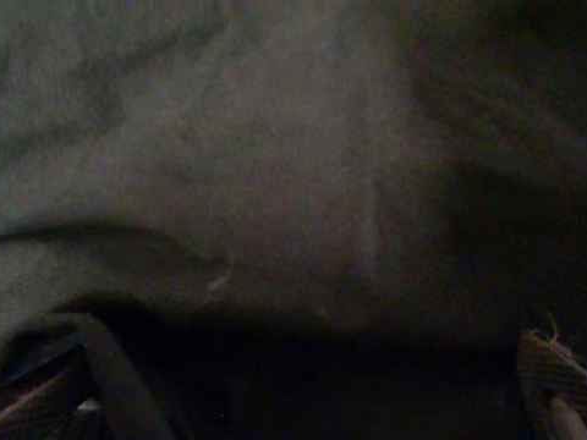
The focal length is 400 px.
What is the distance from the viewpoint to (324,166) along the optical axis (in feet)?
0.381

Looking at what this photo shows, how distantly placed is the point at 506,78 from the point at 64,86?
13.6cm

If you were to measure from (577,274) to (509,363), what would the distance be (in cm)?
3.1

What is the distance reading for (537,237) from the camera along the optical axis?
107mm

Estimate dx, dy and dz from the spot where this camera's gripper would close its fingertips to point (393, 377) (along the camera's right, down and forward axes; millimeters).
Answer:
(22, 9, 12)

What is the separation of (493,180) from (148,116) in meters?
0.104

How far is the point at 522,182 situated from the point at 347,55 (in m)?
0.064

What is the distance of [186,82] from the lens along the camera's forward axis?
12.6 centimetres

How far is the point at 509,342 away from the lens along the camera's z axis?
0.103 meters

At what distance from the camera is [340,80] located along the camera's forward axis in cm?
12.0

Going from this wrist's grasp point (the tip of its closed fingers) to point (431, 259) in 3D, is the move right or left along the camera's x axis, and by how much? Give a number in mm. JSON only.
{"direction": "right", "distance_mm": 33}

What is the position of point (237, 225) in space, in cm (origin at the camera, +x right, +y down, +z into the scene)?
(-1.6, 0.2, 11.7)

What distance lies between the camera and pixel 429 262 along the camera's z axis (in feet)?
0.354

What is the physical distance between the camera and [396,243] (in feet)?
0.357

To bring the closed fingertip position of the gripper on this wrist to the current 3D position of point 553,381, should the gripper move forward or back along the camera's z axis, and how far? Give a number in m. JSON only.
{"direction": "back", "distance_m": 0.019}

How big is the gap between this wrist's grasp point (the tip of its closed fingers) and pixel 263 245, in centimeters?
3.7

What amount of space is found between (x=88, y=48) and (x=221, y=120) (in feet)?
0.161

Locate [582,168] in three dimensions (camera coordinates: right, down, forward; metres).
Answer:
(0.083, -0.015, 0.107)

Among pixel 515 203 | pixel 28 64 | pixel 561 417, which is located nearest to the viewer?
pixel 561 417

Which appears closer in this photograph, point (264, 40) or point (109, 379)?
point (109, 379)

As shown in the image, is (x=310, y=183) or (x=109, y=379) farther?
(x=310, y=183)

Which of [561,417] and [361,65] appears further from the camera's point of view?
[361,65]

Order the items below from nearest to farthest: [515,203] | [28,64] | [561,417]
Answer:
1. [561,417]
2. [515,203]
3. [28,64]

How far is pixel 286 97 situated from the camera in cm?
12.2

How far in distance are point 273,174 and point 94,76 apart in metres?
0.065

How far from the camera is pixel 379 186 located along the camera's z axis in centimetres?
11.1

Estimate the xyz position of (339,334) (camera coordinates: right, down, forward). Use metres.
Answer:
(0.013, 0.031, 0.108)
